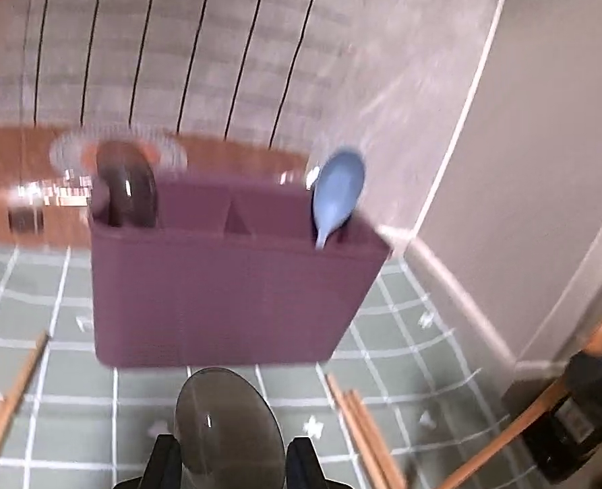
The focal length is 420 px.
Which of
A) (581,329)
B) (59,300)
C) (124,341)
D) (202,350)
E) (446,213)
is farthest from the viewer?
(446,213)

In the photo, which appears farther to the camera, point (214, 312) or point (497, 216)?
point (497, 216)

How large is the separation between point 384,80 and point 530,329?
0.813ft

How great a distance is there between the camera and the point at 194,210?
0.28 metres

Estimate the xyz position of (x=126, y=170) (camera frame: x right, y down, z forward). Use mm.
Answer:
(-105, -50, 240)

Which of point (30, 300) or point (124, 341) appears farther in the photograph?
point (30, 300)

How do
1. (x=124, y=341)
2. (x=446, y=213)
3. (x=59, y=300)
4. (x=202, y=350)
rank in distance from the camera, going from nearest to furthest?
(x=124, y=341) → (x=202, y=350) → (x=59, y=300) → (x=446, y=213)

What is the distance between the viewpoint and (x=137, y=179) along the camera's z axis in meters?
0.25

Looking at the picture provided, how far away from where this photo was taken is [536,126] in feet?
1.03

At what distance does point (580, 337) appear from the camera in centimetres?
31.2

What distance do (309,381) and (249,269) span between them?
0.11m

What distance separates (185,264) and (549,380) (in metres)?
0.33

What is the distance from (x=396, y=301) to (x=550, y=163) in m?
0.20

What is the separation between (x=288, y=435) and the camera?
239 mm

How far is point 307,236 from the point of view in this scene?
0.33 metres

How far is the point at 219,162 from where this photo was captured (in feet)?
1.17

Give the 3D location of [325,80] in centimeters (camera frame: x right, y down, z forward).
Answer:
(2.5, -14.5, 34.6)

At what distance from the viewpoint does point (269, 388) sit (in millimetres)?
271

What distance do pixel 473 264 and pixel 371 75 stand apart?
196 millimetres

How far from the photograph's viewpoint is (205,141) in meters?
0.34

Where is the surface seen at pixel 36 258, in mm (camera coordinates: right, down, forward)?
(-225, 3, 307)

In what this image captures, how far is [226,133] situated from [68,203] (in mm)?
148

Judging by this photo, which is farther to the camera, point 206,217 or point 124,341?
point 206,217
